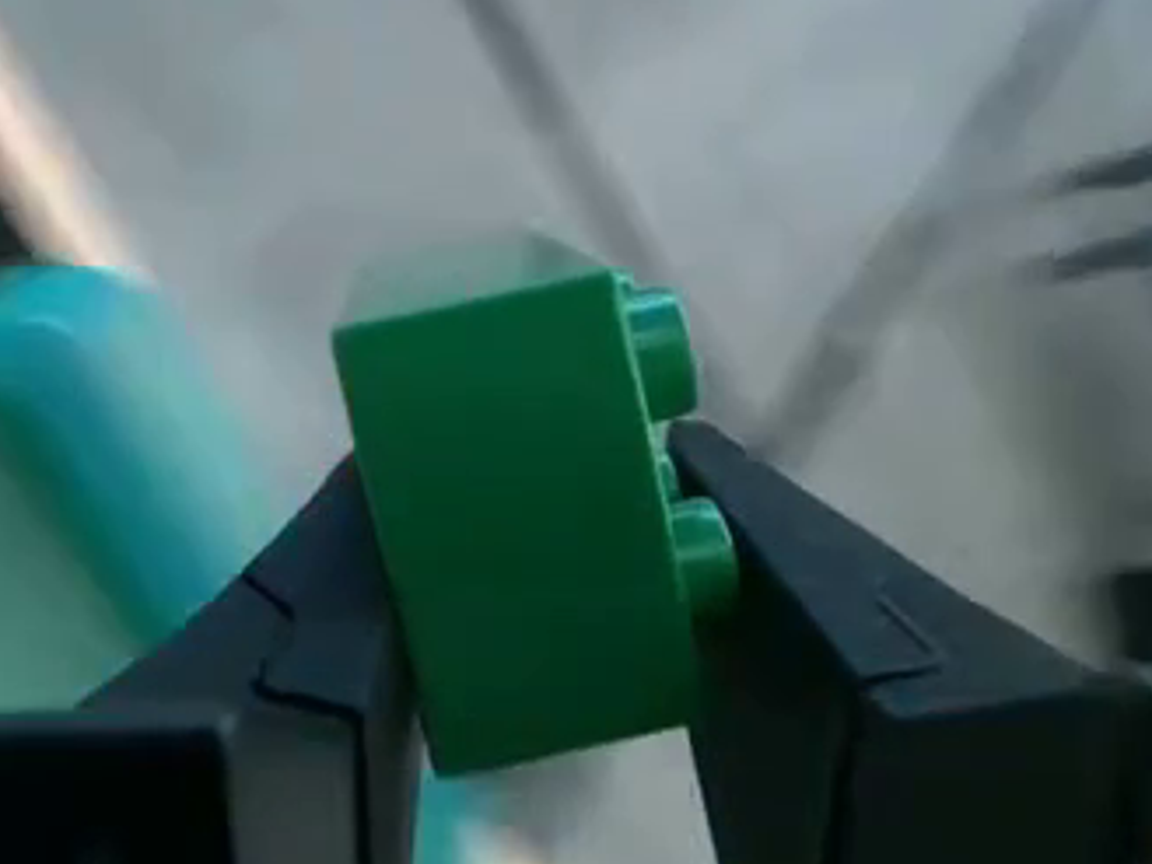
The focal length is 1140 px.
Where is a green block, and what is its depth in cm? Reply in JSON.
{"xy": [523, 508], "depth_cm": 7.7}
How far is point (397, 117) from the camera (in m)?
1.53
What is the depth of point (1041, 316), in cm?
286.2
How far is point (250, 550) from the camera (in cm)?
19.5
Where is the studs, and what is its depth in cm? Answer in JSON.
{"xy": [674, 362], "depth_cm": 8.4}
